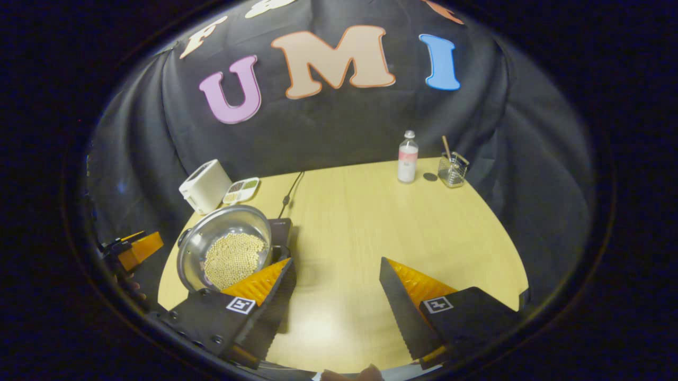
Measure how far the spot at pixel (325, 133) and the spot at pixel (322, 119) are from each other. [inches] -> approximately 2.5 inches
Find a pot. Give the pixel, then the depth in inches. -> (212, 238), 13.7 inches
Point to a small bottle. -> (407, 157)
